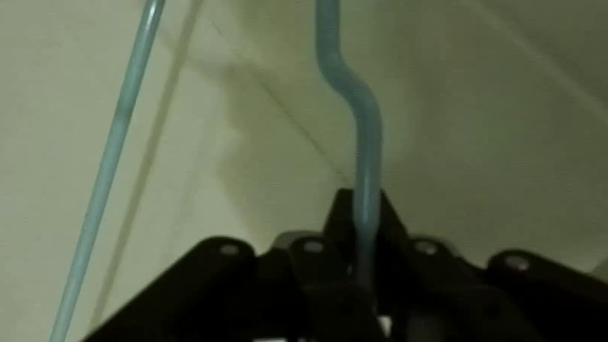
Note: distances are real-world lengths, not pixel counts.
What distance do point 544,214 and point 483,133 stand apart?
0.111 feet

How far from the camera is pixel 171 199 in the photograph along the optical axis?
0.984ft

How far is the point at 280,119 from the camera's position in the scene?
252 millimetres

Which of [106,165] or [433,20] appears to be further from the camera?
[106,165]

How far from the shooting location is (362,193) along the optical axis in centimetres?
15.5

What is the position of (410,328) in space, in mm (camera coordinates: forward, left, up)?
(128, -24, -36)

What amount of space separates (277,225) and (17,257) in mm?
258

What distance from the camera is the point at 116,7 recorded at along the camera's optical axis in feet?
1.023

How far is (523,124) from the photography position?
0.646 ft

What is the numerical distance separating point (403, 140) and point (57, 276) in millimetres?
276

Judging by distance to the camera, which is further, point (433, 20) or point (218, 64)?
point (218, 64)

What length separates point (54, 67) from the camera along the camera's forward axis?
355 millimetres

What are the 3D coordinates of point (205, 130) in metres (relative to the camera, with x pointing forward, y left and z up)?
(0.280, 0.050, 0.021)

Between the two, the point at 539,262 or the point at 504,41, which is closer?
the point at 539,262

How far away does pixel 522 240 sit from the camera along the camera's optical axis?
201 millimetres

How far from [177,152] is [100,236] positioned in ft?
0.309

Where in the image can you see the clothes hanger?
[369,140]

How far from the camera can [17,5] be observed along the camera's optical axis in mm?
375
